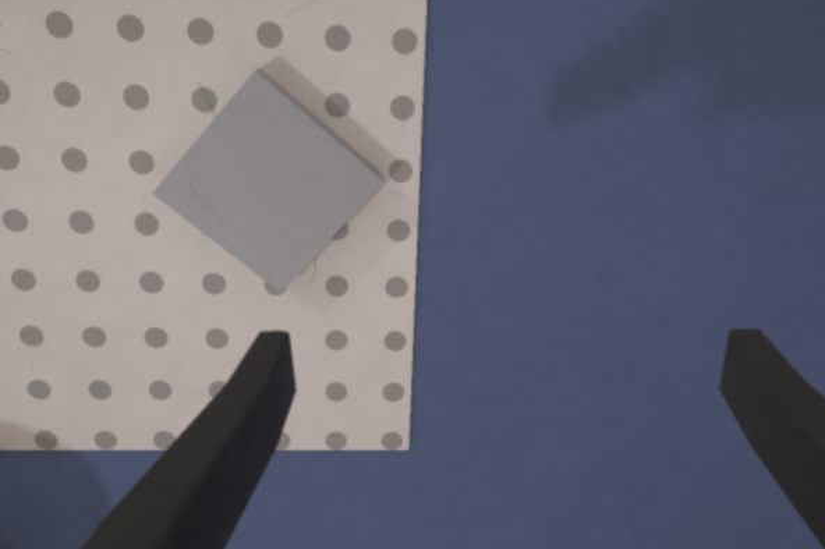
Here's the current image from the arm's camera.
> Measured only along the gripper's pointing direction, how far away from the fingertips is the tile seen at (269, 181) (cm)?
9.6 cm
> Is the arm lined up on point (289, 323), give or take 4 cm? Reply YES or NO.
NO
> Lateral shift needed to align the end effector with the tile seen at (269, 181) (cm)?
left by 7.4 cm
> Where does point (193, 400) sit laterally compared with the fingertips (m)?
left by 0.112 m
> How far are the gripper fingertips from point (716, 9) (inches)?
6.3 in
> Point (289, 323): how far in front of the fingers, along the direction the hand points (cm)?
10.0 cm
